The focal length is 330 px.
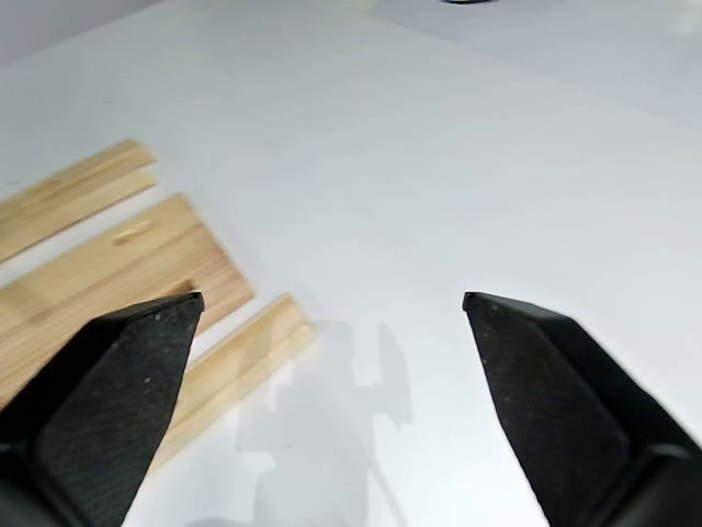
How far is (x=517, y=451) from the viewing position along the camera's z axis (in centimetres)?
7.6

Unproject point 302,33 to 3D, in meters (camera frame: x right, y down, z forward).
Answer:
(-0.061, -0.387, 0.519)

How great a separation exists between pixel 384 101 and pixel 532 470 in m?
0.402

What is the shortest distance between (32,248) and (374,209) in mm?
331

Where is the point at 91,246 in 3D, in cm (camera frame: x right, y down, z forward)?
(-21.1, -3.1, 28.2)

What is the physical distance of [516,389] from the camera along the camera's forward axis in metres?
0.076

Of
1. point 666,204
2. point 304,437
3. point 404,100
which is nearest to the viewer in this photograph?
point 304,437

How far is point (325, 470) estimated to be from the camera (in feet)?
0.612

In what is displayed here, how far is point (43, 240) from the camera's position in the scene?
32.5 centimetres

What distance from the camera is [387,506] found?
0.569ft

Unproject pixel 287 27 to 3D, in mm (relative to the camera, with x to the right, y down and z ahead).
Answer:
(-86, -412, 540)

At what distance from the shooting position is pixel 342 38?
1.609 feet

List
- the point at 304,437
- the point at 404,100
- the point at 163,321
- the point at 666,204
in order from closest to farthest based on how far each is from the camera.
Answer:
1. the point at 163,321
2. the point at 304,437
3. the point at 666,204
4. the point at 404,100

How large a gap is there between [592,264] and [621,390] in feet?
0.746

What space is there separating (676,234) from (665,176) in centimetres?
6.5

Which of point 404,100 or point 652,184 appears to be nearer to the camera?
point 652,184

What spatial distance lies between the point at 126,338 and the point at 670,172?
0.391 metres

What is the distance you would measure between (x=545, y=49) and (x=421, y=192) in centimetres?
28.8

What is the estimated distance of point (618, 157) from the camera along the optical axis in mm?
291

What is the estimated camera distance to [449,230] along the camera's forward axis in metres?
0.270

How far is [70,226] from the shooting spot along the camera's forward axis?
1.090ft

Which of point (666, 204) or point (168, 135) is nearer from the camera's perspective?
point (666, 204)

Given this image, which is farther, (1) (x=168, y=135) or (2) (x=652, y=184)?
(1) (x=168, y=135)
